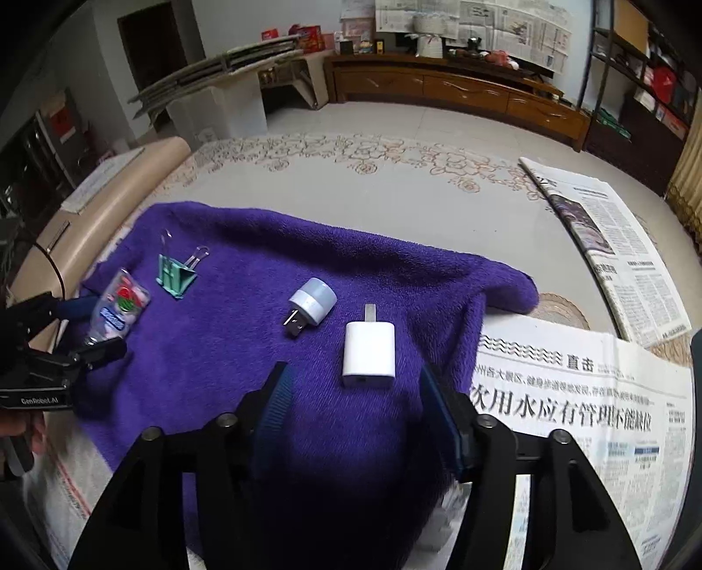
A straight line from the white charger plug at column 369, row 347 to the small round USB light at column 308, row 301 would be 4.5 cm long.
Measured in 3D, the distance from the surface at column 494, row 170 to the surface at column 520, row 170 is 4.2 cm.
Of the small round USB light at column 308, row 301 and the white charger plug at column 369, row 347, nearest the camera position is the white charger plug.
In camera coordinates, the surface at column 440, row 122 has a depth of 125.6 cm.
